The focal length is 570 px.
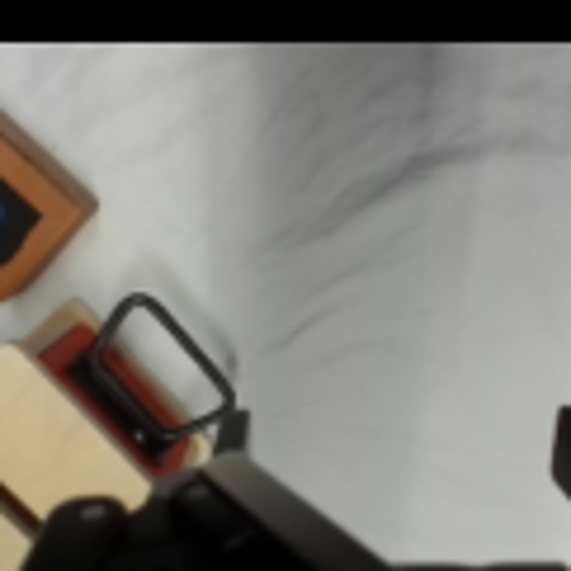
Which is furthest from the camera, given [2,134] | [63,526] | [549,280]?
[549,280]

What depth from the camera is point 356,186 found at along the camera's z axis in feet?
1.324

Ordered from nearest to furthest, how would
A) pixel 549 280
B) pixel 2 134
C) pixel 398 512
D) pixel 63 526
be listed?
pixel 63 526
pixel 2 134
pixel 549 280
pixel 398 512

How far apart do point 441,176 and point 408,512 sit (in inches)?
10.54

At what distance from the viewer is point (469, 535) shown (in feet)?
1.504

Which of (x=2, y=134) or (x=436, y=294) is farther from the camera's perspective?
(x=436, y=294)

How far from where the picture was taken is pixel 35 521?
35.1 centimetres

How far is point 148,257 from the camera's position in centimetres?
41.8

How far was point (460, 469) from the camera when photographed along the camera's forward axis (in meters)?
0.447

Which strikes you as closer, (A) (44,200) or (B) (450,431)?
(A) (44,200)

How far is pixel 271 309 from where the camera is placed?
16.68 inches

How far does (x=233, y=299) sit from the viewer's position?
0.423 meters

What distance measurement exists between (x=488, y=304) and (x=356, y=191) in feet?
0.421

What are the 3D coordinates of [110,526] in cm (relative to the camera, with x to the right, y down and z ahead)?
(-3.0, 4.2, 9.6)

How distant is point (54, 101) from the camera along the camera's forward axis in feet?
1.303

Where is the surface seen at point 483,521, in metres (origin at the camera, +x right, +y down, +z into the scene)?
(0.165, 0.197, 0.455)

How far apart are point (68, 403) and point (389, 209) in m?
0.246

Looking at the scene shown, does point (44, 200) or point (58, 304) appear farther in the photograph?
point (58, 304)

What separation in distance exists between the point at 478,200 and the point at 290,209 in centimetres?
13.1

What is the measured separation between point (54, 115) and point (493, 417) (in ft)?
1.268

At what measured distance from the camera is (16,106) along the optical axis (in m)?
0.398

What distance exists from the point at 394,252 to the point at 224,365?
0.152 m

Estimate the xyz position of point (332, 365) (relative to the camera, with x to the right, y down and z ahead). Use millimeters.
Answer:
(36, 62, 432)
